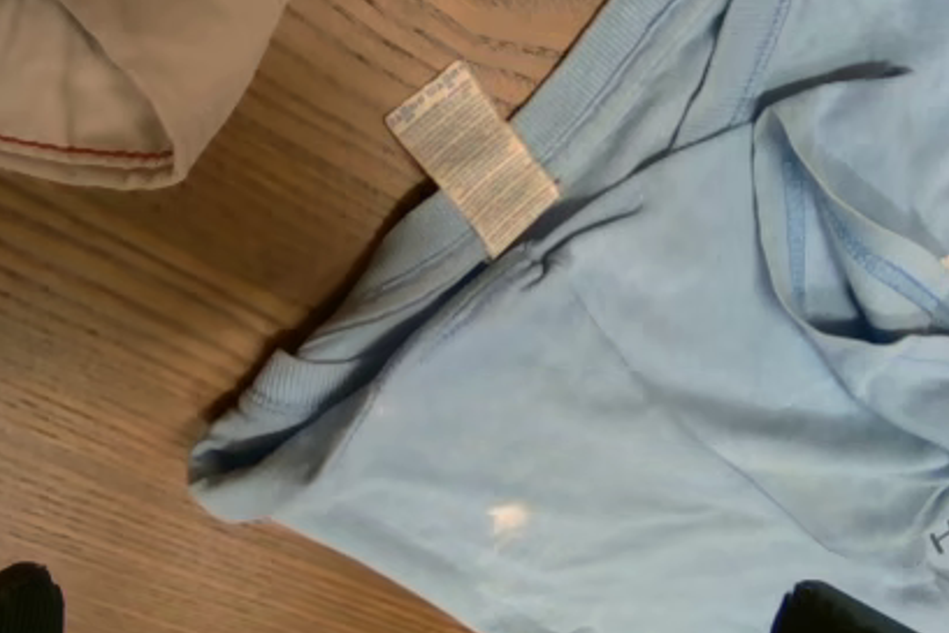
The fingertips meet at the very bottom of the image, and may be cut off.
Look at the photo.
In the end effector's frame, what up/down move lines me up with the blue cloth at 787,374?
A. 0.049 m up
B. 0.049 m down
B. 0.049 m down
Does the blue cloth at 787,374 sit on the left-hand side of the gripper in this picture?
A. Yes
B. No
B. No
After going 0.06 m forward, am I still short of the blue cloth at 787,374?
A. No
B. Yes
B. Yes
